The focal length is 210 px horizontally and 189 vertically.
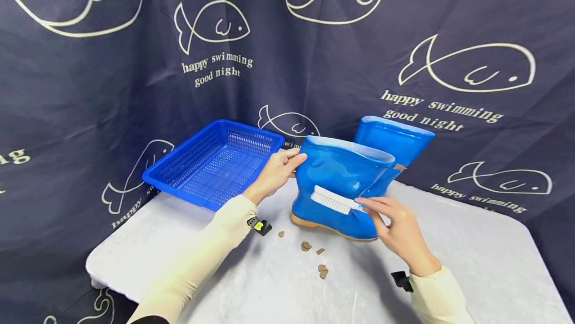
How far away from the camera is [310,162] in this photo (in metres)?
0.43

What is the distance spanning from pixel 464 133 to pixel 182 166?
76.7 cm

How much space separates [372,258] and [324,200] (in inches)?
9.26

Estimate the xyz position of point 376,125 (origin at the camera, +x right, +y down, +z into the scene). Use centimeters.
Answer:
(21.6, -9.1, 48.7)

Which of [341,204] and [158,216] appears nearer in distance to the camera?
[341,204]

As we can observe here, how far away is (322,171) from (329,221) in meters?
0.17

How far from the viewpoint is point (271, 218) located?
1.882 ft

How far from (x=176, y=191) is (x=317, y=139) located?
0.36 m

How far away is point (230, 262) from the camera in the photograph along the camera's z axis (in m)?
0.48

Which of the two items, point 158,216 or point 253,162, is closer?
point 158,216

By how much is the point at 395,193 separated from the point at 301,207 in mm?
341

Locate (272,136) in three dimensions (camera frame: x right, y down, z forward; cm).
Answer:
(-3.3, -9.3, 70.4)

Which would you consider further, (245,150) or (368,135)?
(245,150)

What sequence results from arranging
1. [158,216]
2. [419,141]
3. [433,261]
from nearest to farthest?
[433,261] < [419,141] < [158,216]

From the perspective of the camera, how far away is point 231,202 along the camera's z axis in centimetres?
38.7

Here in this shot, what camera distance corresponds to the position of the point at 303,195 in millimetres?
491

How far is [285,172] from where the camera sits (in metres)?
0.40

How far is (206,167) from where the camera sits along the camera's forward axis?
0.69 meters

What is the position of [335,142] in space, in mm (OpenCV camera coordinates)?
(102, -41, 407)

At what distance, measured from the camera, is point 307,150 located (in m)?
0.42

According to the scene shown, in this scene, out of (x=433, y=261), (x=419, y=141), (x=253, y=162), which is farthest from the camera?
(x=253, y=162)

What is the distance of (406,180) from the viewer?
693 millimetres

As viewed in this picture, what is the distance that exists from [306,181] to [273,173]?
0.293 ft
